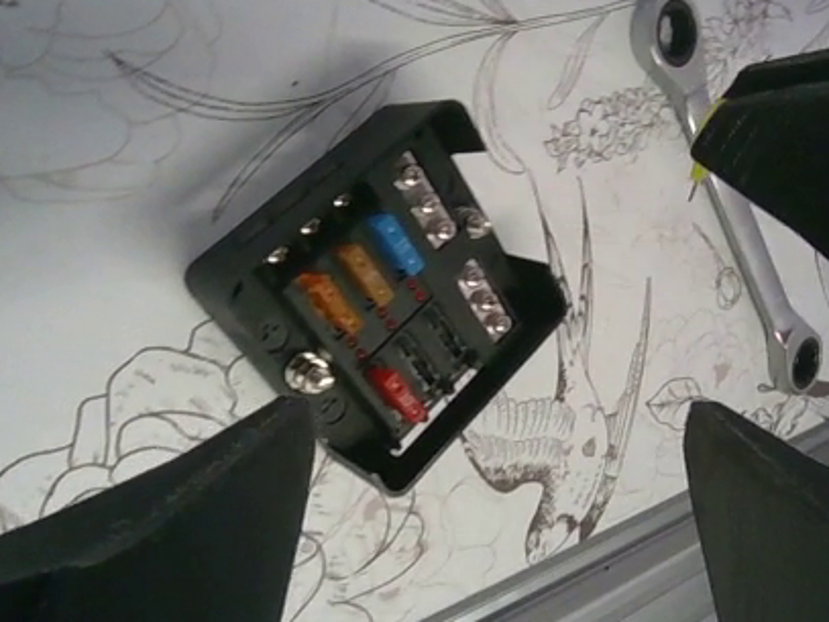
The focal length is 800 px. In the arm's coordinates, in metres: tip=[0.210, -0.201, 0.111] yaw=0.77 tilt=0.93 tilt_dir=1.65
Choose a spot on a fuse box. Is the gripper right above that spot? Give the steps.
Fuse box: pixel (371, 290)
Spot straight below the gripper: (265, 331)
Gap right in the picture ≈ 0.023 m
Gap up in the picture ≈ 0.011 m
Picture right, in the arm's axes = (cos(yaw), sin(yaw)) = (cos(0.77), sin(0.77)) = (0.718, 0.696)
Picture up, in the arm's axes = (-sin(yaw), cos(yaw)) = (-0.696, 0.718)
Move = gap right × picture right + gap up × picture up = 0.023 × (0.718, 0.696) + 0.011 × (-0.696, 0.718) = (0.009, 0.024) m
New position = tip + move = (0.210, -0.201) + (0.009, 0.024) = (0.219, -0.177) m
Length of the move = √(0.009² + 0.024²) = 0.026 m
Lined up (within 0.02 m)? 0.026 ≥ 0.02, so no
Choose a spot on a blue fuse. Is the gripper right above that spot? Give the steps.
Blue fuse: pixel (398, 249)
Spot straight below the gripper: (265, 331)
Gap right in the picture ≈ 0.032 m
Gap up in the picture ≈ 0.022 m
Picture right, in the arm's axes = (cos(yaw), sin(yaw)) = (cos(0.77), sin(0.77)) = (0.718, 0.696)
Picture up, in the arm's axes = (-sin(yaw), cos(yaw)) = (-0.696, 0.718)
Move = gap right × picture right + gap up × picture up = 0.032 × (0.718, 0.696) + 0.022 × (-0.696, 0.718) = (0.008, 0.038) m
New position = tip + move = (0.210, -0.201) + (0.008, 0.038) = (0.218, -0.163) m
Length of the move = √(0.008² + 0.038²) = 0.039 m
Lined up (within 0.02 m)? 0.039 ≥ 0.02, so no
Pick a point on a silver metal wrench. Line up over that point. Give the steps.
Silver metal wrench: pixel (665, 29)
Spot straight below the gripper: (265, 331)
Gap right in the picture ≈ 0.184 m
Gap up in the picture ≈ 0.096 m
Picture right, in the arm's axes = (cos(yaw), sin(yaw)) = (cos(0.77), sin(0.77)) = (0.718, 0.696)
Picture up, in the arm's axes = (-sin(yaw), cos(yaw)) = (-0.696, 0.718)
Move = gap right × picture right + gap up × picture up = 0.184 × (0.718, 0.696) + 0.096 × (-0.696, 0.718) = (0.065, 0.197) m
New position = tip + move = (0.210, -0.201) + (0.065, 0.197) = (0.275, -0.004) m
Length of the move = √(0.065² + 0.197²) = 0.207 m
Lined up to begin with (within 0.02 m)? 0.207 ≥ 0.02, so no
